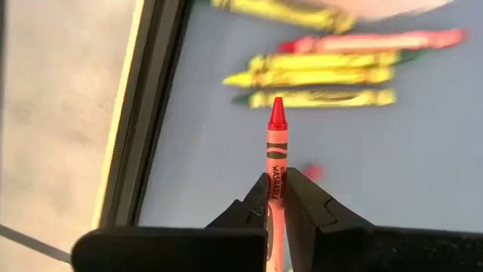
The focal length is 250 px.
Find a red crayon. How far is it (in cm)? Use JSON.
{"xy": [415, 40], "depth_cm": 12.8}
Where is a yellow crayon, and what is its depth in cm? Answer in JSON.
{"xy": [329, 20], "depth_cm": 13.3}
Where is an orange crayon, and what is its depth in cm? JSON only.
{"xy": [277, 134], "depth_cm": 9.8}
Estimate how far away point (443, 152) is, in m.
0.142
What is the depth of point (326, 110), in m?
0.148
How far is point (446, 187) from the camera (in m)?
0.146
